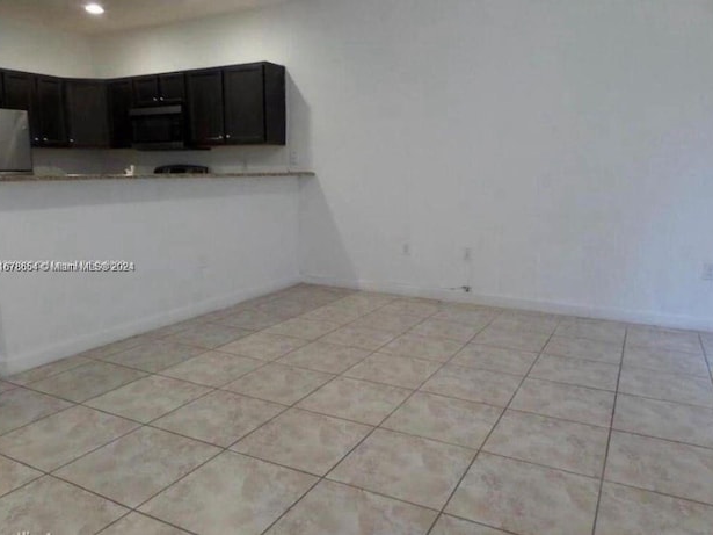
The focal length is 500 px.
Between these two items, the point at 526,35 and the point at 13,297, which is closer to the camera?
the point at 13,297

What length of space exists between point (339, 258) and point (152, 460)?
310cm

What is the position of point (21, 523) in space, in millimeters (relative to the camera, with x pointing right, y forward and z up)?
(-1026, 1538, -785)

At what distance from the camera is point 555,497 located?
66.7 inches

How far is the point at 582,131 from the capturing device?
371cm

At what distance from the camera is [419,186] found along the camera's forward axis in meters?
4.36

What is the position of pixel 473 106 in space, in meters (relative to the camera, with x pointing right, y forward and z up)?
(0.94, 4.05, 1.29)

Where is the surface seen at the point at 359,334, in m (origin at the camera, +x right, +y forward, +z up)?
(0.02, 3.42, -0.46)

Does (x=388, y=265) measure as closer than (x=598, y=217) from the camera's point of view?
No

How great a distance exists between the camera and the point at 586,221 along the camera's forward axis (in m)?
3.80

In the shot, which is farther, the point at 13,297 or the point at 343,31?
the point at 343,31

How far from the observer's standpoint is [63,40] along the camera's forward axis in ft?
18.9

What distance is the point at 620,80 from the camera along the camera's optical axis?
139 inches

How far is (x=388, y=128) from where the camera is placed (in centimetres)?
441

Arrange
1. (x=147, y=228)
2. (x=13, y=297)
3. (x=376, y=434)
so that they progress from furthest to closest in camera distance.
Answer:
(x=147, y=228) > (x=13, y=297) > (x=376, y=434)

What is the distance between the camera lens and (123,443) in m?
2.01

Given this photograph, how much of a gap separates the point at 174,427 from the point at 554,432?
1.62 metres

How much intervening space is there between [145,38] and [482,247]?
440 cm

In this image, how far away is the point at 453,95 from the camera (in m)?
4.11

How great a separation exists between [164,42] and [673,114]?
4938 mm

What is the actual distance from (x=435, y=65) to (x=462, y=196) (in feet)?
3.59

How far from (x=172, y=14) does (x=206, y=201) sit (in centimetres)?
246

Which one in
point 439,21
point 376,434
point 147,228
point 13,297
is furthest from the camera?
point 439,21
